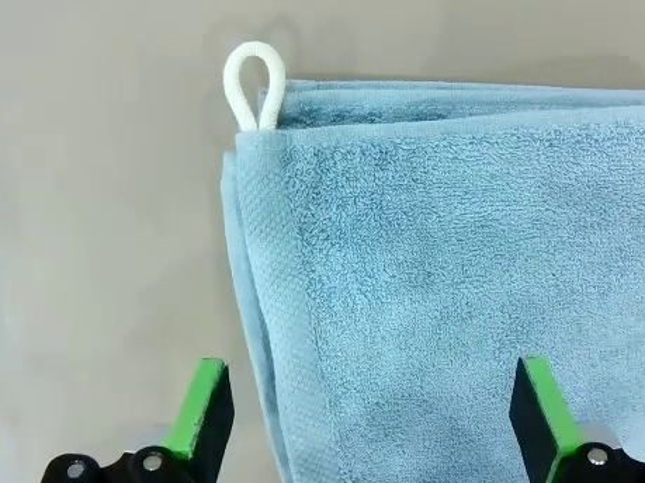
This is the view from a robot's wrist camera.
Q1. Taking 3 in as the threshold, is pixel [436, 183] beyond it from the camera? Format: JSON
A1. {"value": true}

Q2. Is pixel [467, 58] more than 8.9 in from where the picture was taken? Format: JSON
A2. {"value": false}

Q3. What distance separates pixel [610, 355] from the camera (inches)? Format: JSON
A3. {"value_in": 7.4}

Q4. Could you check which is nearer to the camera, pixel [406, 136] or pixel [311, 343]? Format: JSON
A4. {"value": "pixel [406, 136]"}

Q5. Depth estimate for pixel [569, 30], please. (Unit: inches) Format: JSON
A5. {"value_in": 6.2}

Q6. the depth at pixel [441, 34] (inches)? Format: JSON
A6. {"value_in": 6.6}

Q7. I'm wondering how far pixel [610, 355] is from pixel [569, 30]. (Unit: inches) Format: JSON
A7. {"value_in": 5.3}

